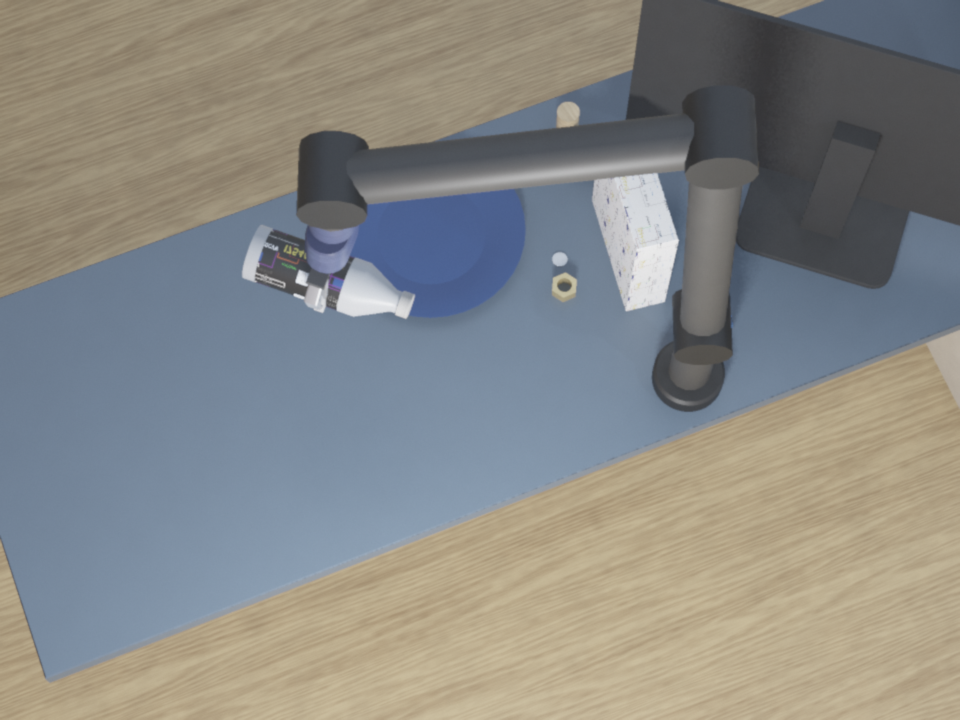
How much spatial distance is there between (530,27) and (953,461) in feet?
3.774

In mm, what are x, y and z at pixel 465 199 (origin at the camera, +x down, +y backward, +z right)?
(-223, -2656, -20)

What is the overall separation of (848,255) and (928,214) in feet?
0.434

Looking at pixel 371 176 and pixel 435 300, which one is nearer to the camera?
pixel 371 176

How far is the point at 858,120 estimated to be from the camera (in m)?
2.371

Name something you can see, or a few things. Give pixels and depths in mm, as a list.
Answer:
- bottle (345, 285): 2207 mm
- cylinder (567, 115): 2652 mm

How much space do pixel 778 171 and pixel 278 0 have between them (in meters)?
1.478

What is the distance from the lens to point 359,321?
2.599 m

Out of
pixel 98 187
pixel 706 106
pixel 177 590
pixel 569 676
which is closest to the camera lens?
pixel 706 106

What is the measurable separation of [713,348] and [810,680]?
111.1 cm

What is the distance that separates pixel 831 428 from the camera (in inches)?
134.56

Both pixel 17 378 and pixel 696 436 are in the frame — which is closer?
pixel 17 378

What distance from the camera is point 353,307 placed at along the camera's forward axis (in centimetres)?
221.6

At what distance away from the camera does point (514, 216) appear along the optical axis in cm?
263.4

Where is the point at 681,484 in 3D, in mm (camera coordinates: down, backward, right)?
(220, -3384, 356)

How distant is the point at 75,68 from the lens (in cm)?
367.8

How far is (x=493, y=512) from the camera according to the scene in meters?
3.368

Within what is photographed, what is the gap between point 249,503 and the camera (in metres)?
2.511
